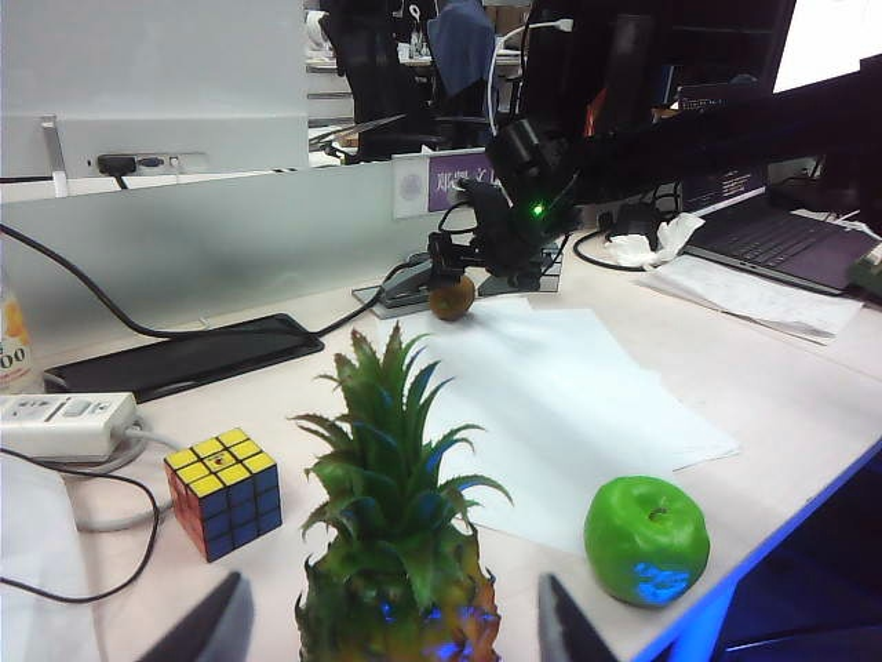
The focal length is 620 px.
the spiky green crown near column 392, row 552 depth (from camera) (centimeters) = 26.4
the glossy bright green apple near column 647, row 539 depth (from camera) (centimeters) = 39.5
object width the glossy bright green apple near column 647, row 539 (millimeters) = 81
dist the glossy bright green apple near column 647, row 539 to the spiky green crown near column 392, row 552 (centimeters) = 20.0
